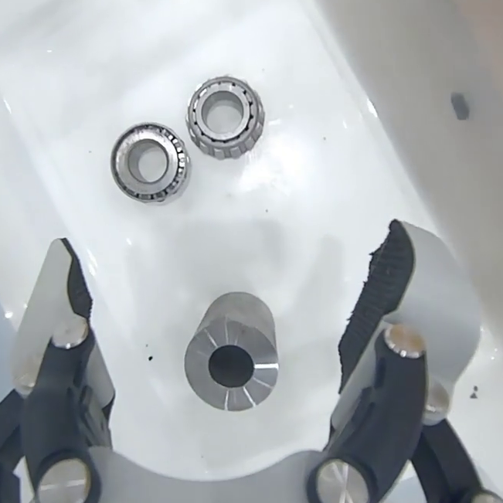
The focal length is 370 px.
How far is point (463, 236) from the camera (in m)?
0.164
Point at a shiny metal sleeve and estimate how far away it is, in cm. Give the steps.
Pixel: (234, 353)
Edges: (186, 351), (276, 351)
Apparent size = 276 - 186 = 90 px
True size ≈ 3.6 cm
Depth = focal length * true size / apparent size = 370 * 3.6 / 90 = 14.8 cm
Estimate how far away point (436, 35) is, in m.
0.115
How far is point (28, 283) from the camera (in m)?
0.209
